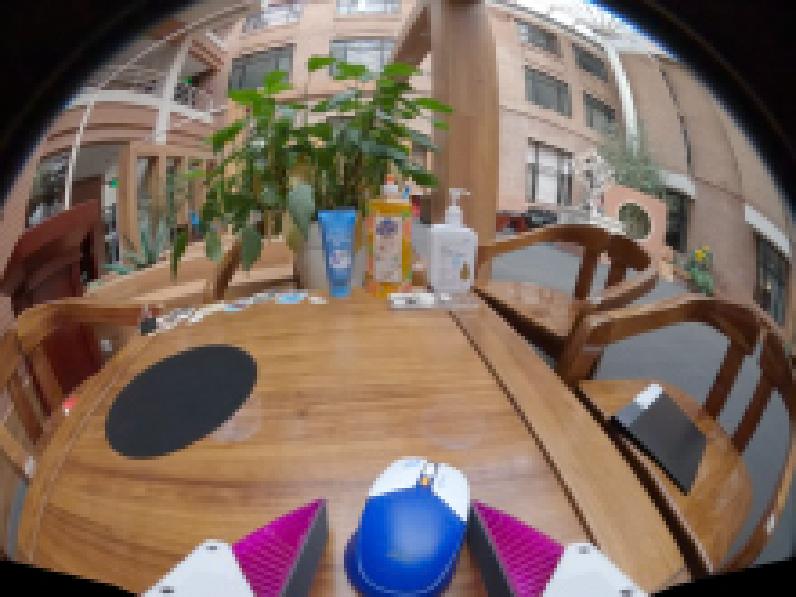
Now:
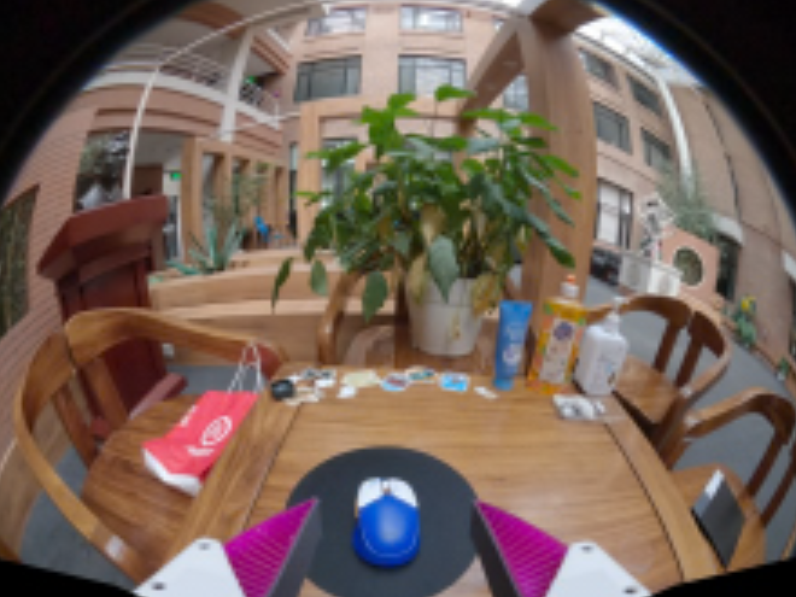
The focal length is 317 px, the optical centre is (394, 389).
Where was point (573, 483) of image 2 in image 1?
[376, 356]
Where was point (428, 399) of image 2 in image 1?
[259, 312]
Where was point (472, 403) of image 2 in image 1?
[302, 311]
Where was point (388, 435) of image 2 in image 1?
[209, 340]
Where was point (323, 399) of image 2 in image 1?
[176, 327]
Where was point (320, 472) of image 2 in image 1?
[147, 372]
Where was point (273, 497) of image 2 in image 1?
[112, 394]
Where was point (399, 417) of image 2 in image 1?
[226, 327]
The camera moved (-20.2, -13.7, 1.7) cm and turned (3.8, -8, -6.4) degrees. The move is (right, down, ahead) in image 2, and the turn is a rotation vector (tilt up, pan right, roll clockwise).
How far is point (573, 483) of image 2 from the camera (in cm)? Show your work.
Match in image 1: (376, 356)
Lens distortion: too large to triangulate
Depth by eye ~ 35.7 cm
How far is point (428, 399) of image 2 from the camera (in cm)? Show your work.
Match in image 1: (259, 312)
Lens distortion: too large to triangulate
Depth by eye ~ 51.8 cm
